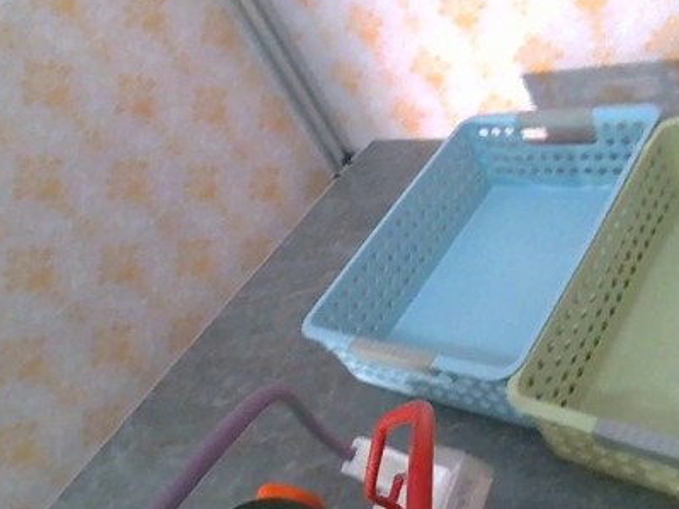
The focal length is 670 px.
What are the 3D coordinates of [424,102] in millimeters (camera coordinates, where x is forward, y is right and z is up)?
(822, 106, 185)

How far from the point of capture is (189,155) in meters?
0.843

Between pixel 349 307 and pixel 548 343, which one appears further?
pixel 349 307

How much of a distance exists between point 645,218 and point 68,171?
58.3cm

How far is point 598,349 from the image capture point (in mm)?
472

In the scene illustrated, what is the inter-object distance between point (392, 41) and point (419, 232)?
0.867ft

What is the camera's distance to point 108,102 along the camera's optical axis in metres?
0.772

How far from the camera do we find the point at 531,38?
65.9cm

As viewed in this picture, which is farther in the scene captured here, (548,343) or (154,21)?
(154,21)

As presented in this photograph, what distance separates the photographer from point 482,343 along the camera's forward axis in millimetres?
550

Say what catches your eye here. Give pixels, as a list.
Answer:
- red cable (407, 477)

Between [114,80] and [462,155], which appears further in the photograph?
[114,80]

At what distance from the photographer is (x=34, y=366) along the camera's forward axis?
74.2 centimetres

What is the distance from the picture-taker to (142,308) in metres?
0.817

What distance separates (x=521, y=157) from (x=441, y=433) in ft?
0.988

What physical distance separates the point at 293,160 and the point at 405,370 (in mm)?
526

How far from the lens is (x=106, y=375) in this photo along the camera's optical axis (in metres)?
0.795

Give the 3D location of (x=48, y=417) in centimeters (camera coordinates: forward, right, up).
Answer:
(75.5, -31.3, -17.9)
